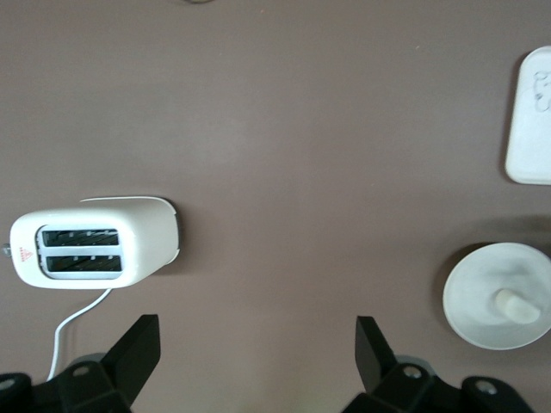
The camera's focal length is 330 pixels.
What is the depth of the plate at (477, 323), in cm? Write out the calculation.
Actual span ≈ 19.8 cm
Opposite edges: (496, 243), (496, 349)
Apparent span = 349 - 243 = 106 px
Depth = focal length * actual span / apparent span = 330 * 19.8 / 106 = 61.6 cm
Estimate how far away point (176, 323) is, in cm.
68.8
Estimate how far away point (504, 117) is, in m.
0.567
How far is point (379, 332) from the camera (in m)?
0.135
